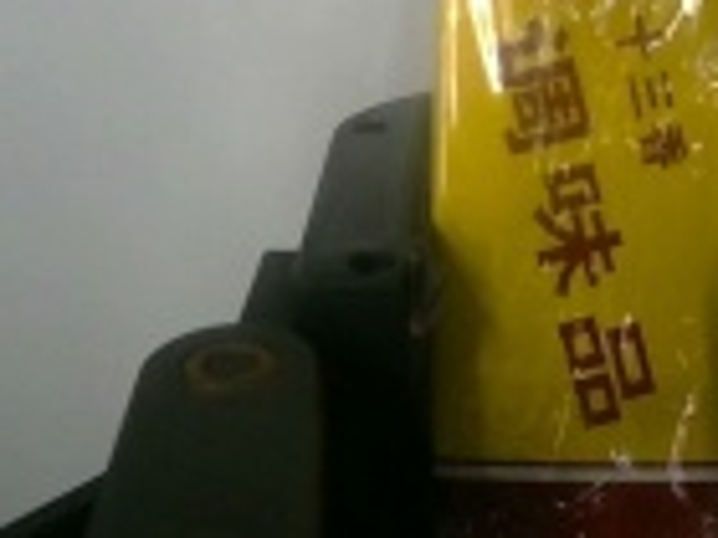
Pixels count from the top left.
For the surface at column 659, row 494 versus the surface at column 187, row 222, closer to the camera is the surface at column 659, row 494.
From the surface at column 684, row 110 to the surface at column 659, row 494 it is 0.030 meters.
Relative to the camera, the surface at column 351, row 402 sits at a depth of 0.079 meters.
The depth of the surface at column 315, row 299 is 0.077 meters.
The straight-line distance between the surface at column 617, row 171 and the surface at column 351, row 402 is 0.026 meters.
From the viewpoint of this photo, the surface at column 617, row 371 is 0.086 meters away.
